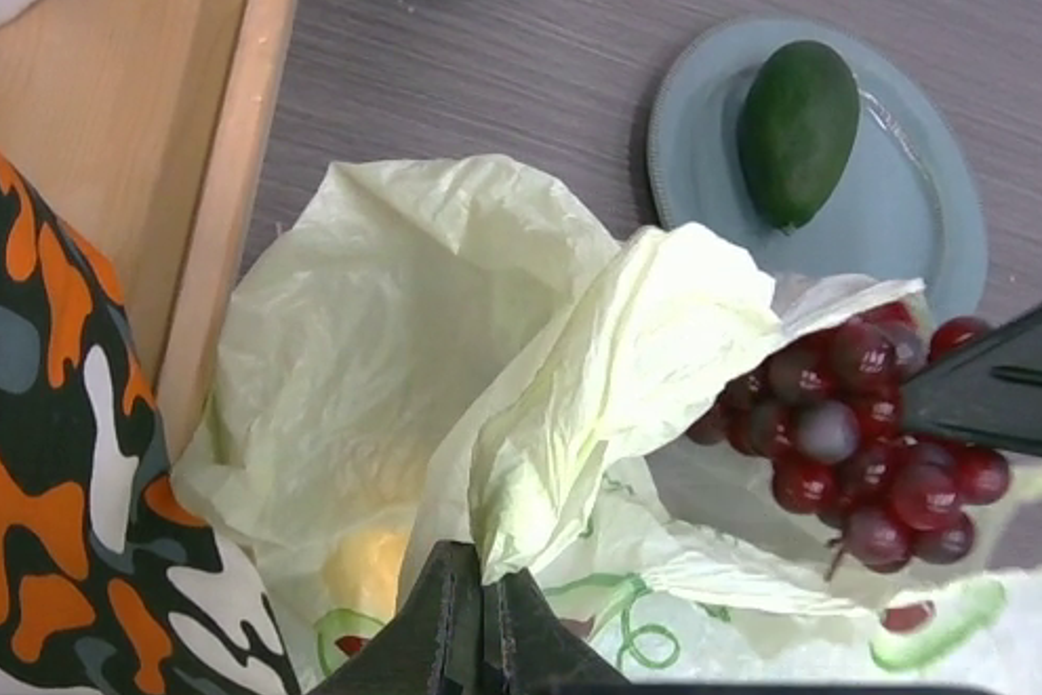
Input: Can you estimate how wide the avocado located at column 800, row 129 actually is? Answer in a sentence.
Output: The avocado located at column 800, row 129 is approximately 5.8 centimeters in width.
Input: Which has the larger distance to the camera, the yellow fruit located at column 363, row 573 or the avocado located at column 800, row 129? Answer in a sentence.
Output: Of the yellow fruit located at column 363, row 573 and the avocado located at column 800, row 129, the more distant from the viewpoint is the avocado.
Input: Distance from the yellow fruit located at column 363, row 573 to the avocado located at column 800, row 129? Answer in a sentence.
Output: The distance of the avocado located at column 800, row 129 from the yellow fruit located at column 363, row 573 is about 32.4 centimeters.
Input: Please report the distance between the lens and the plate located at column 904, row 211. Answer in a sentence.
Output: Seen from the camera, the plate located at column 904, row 211 lies at a depth of 47.8 centimeters.
